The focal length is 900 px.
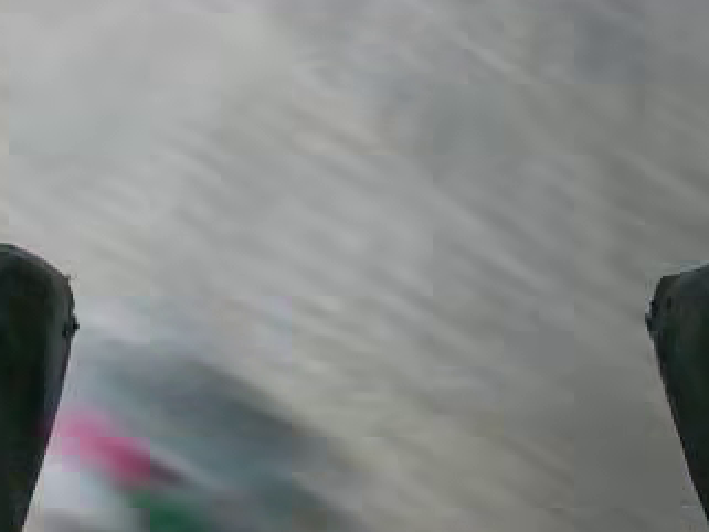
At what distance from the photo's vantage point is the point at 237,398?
29.9 centimetres

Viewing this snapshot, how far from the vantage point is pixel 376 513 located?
0.27 m

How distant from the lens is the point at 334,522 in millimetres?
267

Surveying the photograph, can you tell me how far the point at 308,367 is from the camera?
0.31 m

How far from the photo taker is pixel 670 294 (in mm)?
107

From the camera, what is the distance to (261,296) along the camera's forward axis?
338 millimetres

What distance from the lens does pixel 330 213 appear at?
0.38 metres
